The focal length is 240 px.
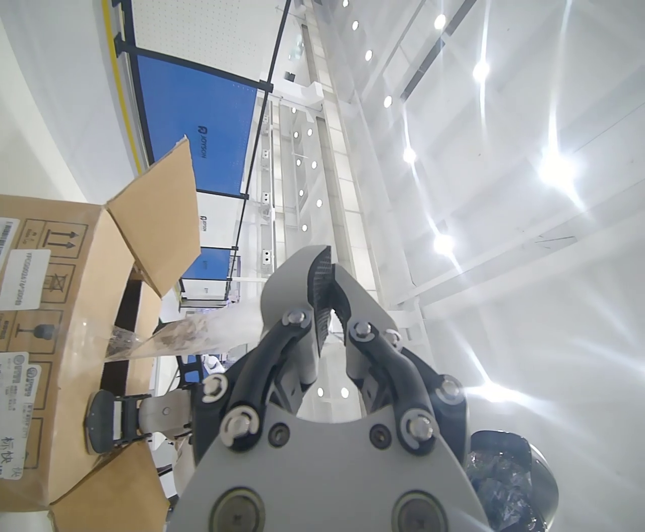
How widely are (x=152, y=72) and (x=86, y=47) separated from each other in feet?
1.76

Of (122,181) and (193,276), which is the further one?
(193,276)

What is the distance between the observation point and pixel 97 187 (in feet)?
5.39

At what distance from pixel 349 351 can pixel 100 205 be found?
26.1 cm

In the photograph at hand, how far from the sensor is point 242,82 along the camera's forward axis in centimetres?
192.9

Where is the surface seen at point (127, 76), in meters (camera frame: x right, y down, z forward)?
(-1.609, -1.508, 1.770)

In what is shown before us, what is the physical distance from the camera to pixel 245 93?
2.02 metres

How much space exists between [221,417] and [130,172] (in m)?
2.98

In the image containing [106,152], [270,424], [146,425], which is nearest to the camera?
[270,424]

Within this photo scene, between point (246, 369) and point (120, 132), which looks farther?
point (120, 132)

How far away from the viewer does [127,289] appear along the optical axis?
0.34 meters

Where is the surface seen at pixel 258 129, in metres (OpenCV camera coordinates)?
(-0.704, -1.357, 2.360)

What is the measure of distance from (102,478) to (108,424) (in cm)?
5.4

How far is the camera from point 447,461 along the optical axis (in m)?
0.05

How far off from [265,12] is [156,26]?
0.77 m

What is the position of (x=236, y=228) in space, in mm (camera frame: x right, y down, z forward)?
(-1363, -549, 3548)

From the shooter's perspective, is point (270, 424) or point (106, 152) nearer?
point (270, 424)

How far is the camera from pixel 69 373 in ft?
0.55

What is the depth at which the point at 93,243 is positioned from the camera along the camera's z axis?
0.642 ft

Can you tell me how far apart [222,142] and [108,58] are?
1011 millimetres

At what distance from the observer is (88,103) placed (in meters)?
1.41

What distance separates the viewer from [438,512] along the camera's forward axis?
0.150 ft

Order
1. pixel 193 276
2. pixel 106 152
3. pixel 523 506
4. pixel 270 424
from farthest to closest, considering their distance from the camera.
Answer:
pixel 193 276 > pixel 106 152 > pixel 523 506 > pixel 270 424
